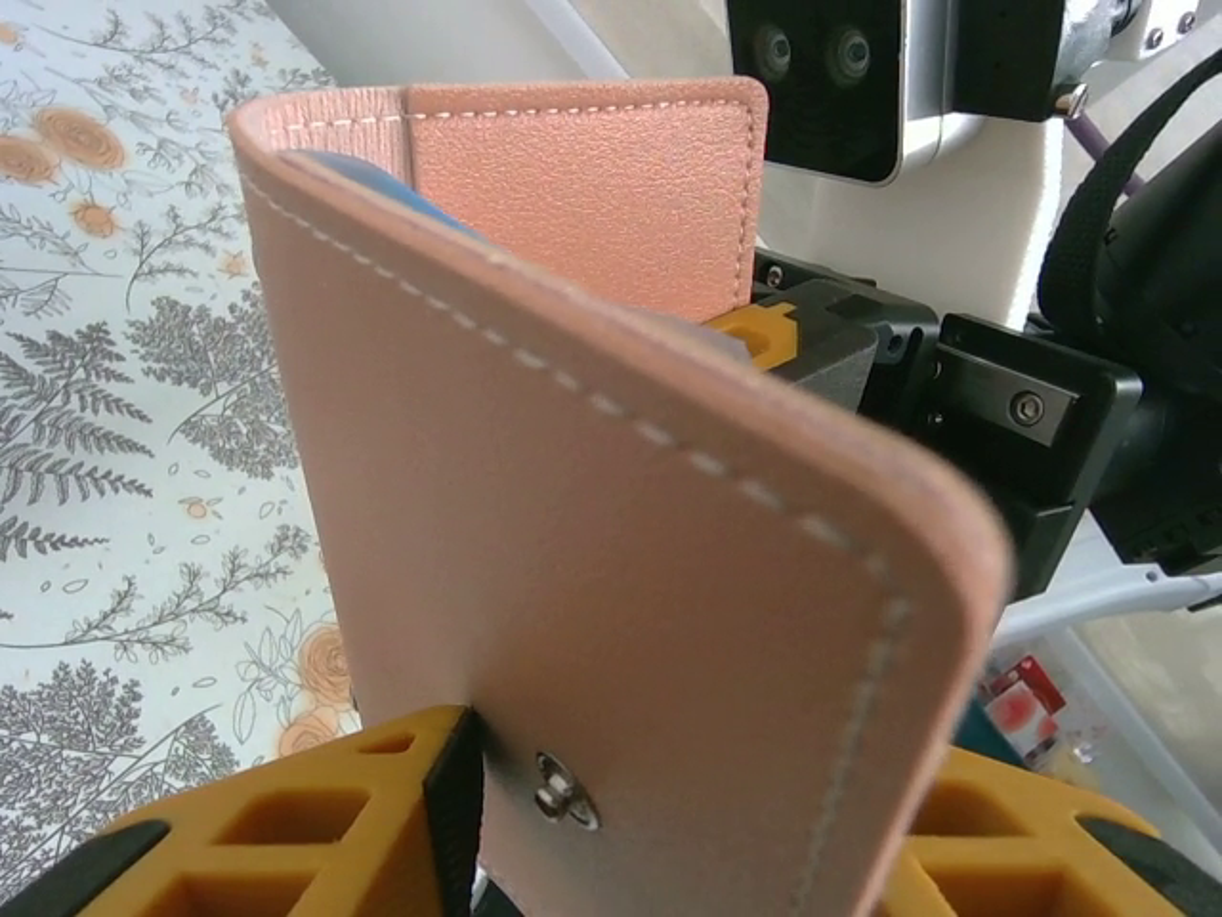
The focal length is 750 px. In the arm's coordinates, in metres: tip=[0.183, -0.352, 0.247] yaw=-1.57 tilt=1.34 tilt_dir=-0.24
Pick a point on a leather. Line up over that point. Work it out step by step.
Leather: pixel (690, 581)
Spot straight below the gripper: below the image
Gap right in the image ≈ -0.030 m
Gap up in the image ≈ -0.011 m, ignoring height (the point only appears above the landing spot because of the viewpoint)
Image right, in the arm's axes = (cos(yaw), sin(yaw)) = (cos(-1.57), sin(-1.57)) = (0.001, -1.000)
Image up, in the arm's axes = (-sin(yaw), cos(yaw)) = (1.000, 0.001)
Move = gap right * image right + gap up * image up = -0.030 * (0.001, -1.000) + (-0.011) * (1.000, 0.001) = (-0.011, 0.030) m
Target = tip + move = (0.183, -0.352) + (-0.011, 0.030) = (0.172, -0.322) m
Length of the move = sqrt((-0.011)^2 + 0.030^2) = 0.032 m
Lined up already (within 0.02 m)? 0.032 >= 0.02, so no
